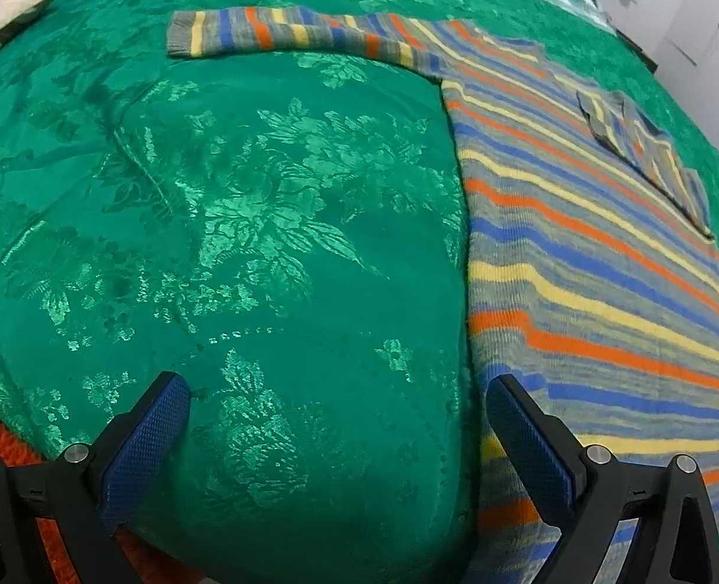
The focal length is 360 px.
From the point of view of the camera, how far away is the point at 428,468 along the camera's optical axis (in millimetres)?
122

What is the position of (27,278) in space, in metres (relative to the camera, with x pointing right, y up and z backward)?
(-0.140, 0.003, -0.104)

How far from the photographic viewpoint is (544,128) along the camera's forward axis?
0.840 feet

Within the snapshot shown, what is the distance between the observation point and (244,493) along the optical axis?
104 mm

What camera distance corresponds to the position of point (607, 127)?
0.299m

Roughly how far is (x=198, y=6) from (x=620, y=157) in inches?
18.31

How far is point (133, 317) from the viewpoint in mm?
118

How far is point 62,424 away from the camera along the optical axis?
0.091 m

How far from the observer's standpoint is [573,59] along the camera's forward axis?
15.77 inches

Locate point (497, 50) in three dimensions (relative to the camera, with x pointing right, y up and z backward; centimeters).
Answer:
(16.5, 27.4, -32.4)

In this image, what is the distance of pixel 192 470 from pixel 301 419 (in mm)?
43

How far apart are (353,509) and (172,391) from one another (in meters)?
0.073

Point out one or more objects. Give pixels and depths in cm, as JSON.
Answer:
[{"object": "striped knit sweater", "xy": [592, 266], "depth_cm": 18.9}, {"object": "green floral damask bedspread", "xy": [246, 235], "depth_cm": 15.0}]

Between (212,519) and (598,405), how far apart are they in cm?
17.6

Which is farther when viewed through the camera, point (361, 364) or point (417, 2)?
point (417, 2)

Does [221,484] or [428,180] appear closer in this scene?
[221,484]

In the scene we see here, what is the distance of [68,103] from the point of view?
16.7cm

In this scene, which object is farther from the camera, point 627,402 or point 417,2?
point 417,2
